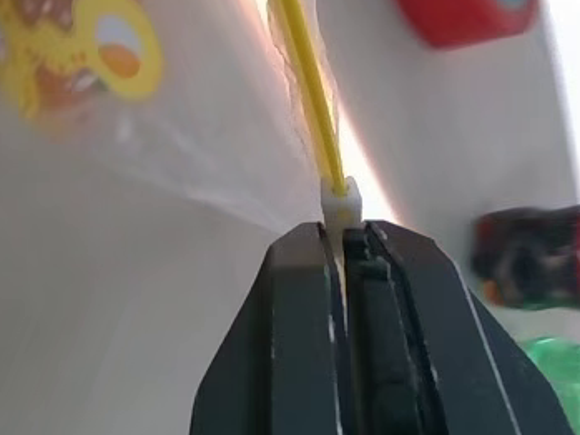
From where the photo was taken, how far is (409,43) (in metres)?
0.41

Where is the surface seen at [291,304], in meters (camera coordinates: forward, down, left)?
(0.071, 0.009, 0.000)

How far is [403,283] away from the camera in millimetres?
74

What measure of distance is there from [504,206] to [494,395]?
470 millimetres

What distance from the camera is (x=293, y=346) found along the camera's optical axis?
66 millimetres

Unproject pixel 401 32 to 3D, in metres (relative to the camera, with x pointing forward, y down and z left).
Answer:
(0.398, -0.115, -0.069)

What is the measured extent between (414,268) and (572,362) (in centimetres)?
39.3

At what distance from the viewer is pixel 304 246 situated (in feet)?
0.28

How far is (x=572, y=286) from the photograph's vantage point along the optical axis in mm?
392

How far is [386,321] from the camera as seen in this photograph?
69mm

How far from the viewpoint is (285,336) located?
2.65 inches

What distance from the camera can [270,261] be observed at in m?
0.08

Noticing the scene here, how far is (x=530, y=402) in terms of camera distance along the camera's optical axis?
0.205 feet

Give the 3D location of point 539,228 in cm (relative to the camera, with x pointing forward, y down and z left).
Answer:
(41.2, 0.7, -15.6)
